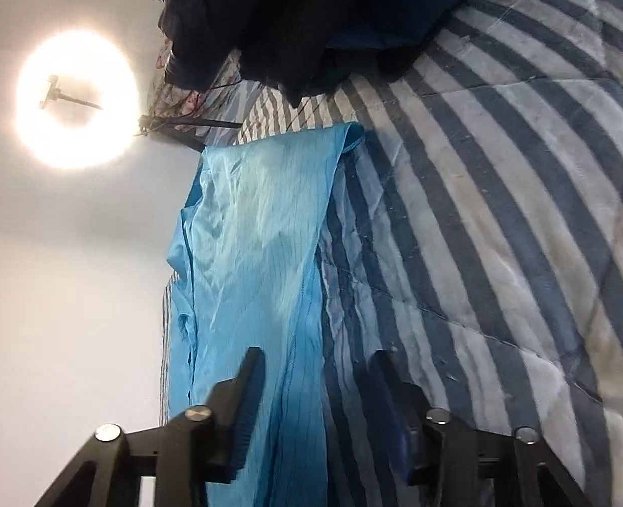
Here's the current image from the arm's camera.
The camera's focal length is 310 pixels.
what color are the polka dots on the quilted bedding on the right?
The quilted bedding has no polka dots, it has dark blue and pale grey stripes.
How far into the scene is the bright ceiling lamp located at 78,98, counting from the camera in centimeters?
about 41.6cm
What's the z-distance of the blue-and-white striped quilt located at 536,227 from the camera in centimeters?
about 8.6cm
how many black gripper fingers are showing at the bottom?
There are two gripper fingers.
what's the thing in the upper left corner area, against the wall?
a lit, ring-shaped lamp
how far the bright ceiling lamp located at 78,98 from point 197,96
Give it in centimeters.
about 63.7cm
So how far is the blue-and-white striped quilt located at 536,227 from point 372,486 in centimeters?
about 13.3cm
